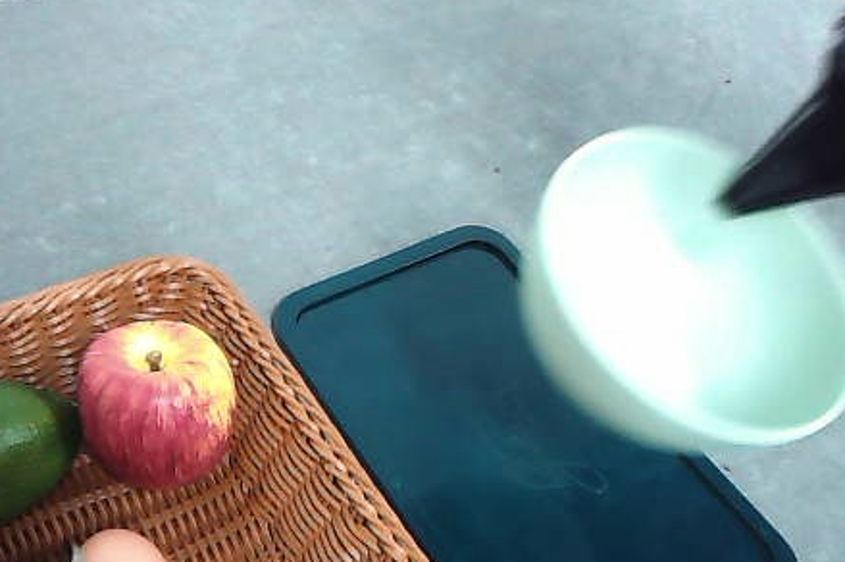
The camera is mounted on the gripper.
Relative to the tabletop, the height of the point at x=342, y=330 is 0 inches.
